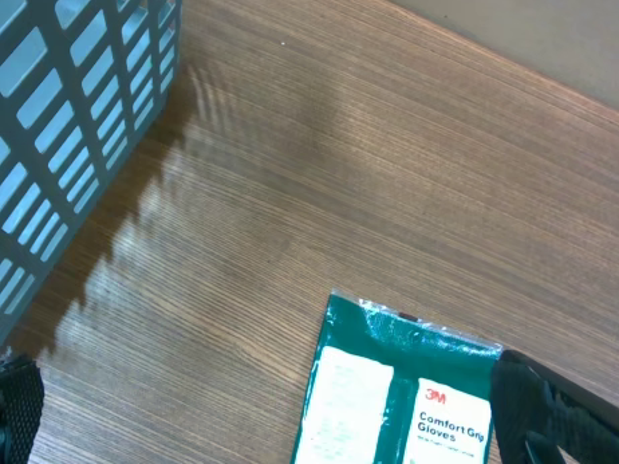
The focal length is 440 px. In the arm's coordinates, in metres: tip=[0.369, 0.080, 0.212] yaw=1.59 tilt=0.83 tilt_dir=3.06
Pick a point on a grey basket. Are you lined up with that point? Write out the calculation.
Grey basket: pixel (7, 74)
Spot straight below the gripper: (232, 387)
Offset right in the image ~ -0.092 m
Offset up in the image ~ 0.103 m
Image right, in the arm's axes = (cos(yaw), sin(yaw)) = (cos(1.59), sin(1.59)) = (-0.019, 1.000)
Image up, in the arm's axes = (-sin(yaw), cos(yaw)) = (-1.000, -0.019)
Move = offset right * image right + offset up * image up = -0.092 * (-0.019, 1.000) + 0.103 * (-1.000, -0.019) = (-0.101, -0.094) m
New position = tip + move = (0.369, 0.080) + (-0.101, -0.094) = (0.268, -0.014) m
Length of the move = sqrt((-0.101)**2 + (-0.094)**2) = 0.138 m
Lined up (within 0.02 m)? 0.138 >= 0.02, so no
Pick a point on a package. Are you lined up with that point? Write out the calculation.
Package: pixel (397, 409)
Spot straight below the gripper: (232, 387)
Offset right in the image ~ 0.115 m
Offset up in the image ~ -0.013 m
Image right, in the arm's axes = (cos(yaw), sin(yaw)) = (cos(1.59), sin(1.59)) = (-0.019, 1.000)
Image up, in the arm's axes = (-sin(yaw), cos(yaw)) = (-1.000, -0.019)
Move = offset right * image right + offset up * image up = 0.115 * (-0.019, 1.000) + (-0.013) * (-1.000, -0.019) = (0.011, 0.115) m
New position = tip + move = (0.369, 0.080) + (0.011, 0.115) = (0.380, 0.195) m
Length of the move = sqrt(0.011**2 + 0.115**2) = 0.116 m
Lined up (within 0.02 m)? 0.116 >= 0.02, so no
